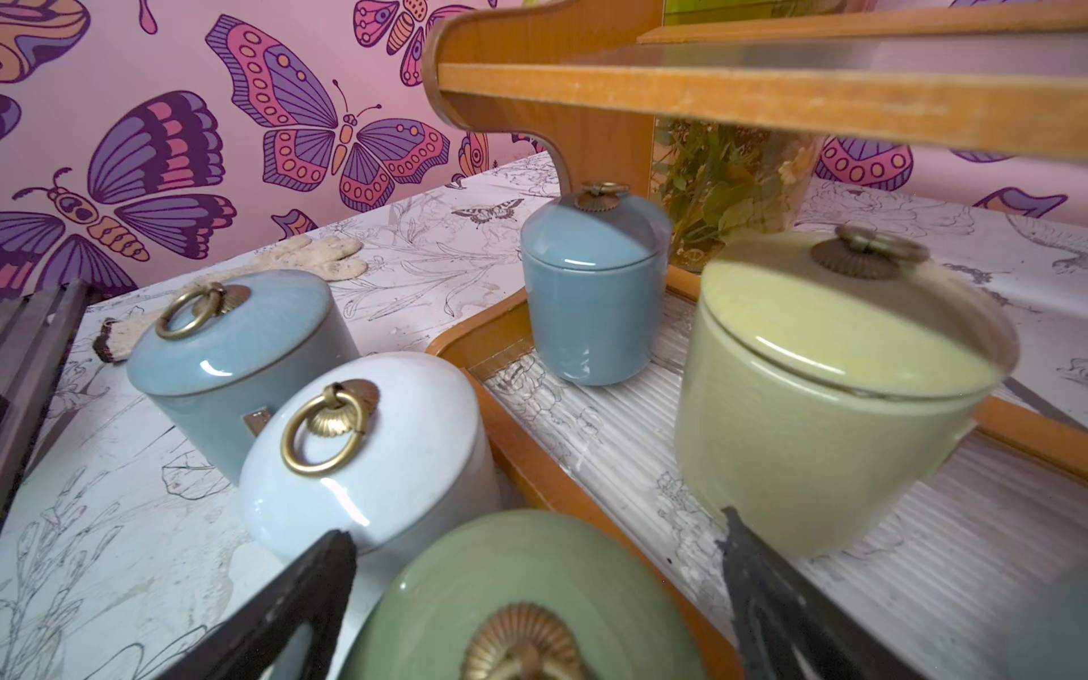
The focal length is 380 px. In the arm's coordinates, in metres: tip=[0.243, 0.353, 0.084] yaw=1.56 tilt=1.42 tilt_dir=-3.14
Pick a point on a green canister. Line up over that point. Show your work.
Green canister: pixel (530, 589)
Spot straight below the gripper: (537, 552)
Gap right in the image ~ 0.000 m
Gap up in the image ~ -0.012 m
Image right, in the arm's axes = (cos(yaw), sin(yaw)) = (cos(1.56), sin(1.56)) = (0.011, 1.000)
Image up, in the arm's axes = (-sin(yaw), cos(yaw)) = (-1.000, 0.011)
Move = gap right * image right + gap up * image up = 0.000 * (0.011, 1.000) + (-0.012) * (-1.000, 0.011) = (0.012, 0.000) m
Goal = tip + move = (0.243, 0.353) + (0.012, 0.000) = (0.255, 0.353) m
Length of the move = sqrt(0.012**2 + 0.000**2) = 0.012 m
Already lined up (within 0.02 m)? 0.012 < 0.02, so yes
